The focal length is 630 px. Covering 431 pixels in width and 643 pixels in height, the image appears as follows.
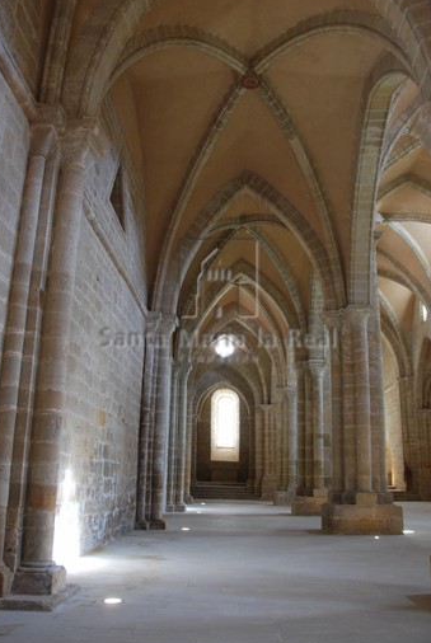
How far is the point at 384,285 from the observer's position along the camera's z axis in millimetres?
26325

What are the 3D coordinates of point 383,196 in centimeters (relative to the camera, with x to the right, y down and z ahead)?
(449, -335, 1668)

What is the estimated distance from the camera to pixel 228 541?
1065cm

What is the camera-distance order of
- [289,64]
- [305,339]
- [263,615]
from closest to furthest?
[263,615] < [289,64] < [305,339]

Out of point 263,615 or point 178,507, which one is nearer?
point 263,615

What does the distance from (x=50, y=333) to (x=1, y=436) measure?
42.6 inches

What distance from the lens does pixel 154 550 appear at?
9182mm

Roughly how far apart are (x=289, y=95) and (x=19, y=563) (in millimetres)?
9640

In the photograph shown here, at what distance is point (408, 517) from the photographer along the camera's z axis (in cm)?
1683

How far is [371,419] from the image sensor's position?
40.9 ft

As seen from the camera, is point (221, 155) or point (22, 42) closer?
point (22, 42)

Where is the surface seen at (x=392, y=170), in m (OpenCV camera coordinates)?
(4.55, -3.88, 16.04)

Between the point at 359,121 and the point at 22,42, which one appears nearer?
the point at 22,42

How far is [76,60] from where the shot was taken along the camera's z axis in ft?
23.1

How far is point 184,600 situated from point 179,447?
15.6 meters

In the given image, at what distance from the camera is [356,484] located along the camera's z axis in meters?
12.2

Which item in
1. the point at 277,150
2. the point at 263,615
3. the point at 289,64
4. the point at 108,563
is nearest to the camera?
the point at 263,615

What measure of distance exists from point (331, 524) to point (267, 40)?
8.95 m

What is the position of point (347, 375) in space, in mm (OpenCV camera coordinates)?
(2687, 1096, 12767)

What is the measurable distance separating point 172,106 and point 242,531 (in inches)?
332

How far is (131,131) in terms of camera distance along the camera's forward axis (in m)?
11.9

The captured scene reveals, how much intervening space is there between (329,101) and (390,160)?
294 centimetres

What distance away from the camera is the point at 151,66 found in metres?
11.2
